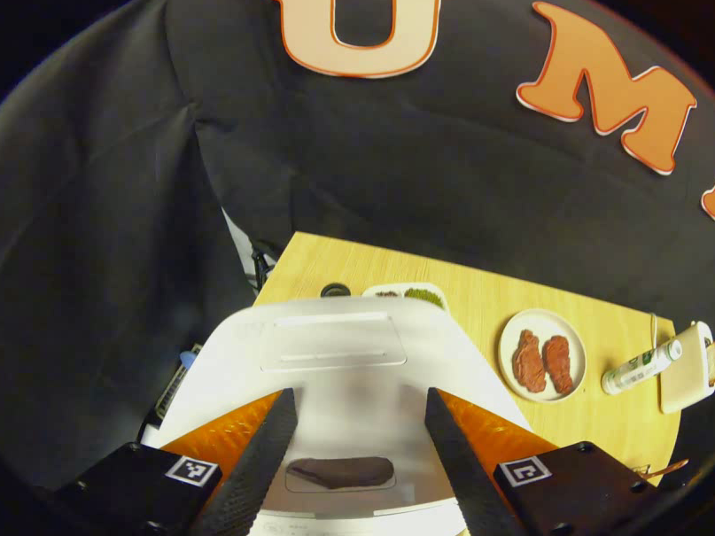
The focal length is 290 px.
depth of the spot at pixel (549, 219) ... 47.3 centimetres
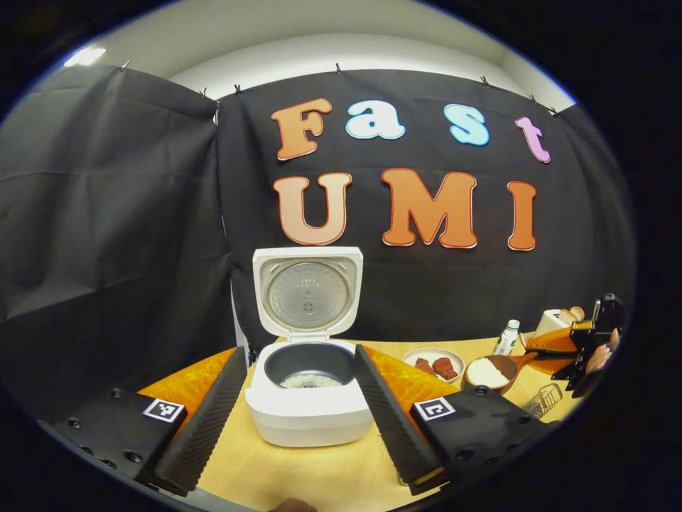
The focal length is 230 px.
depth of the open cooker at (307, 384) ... 49.3 centimetres
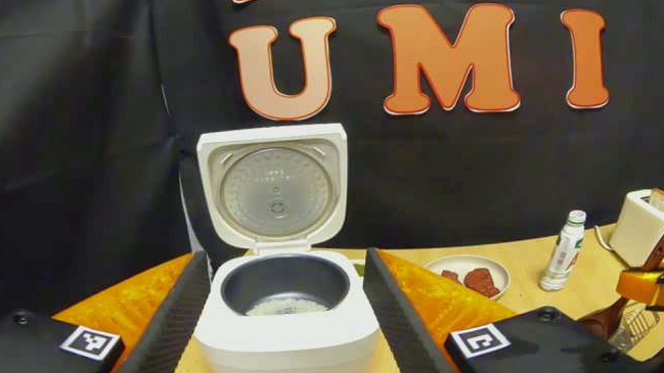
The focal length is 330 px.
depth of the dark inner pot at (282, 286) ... 62.2 centimetres
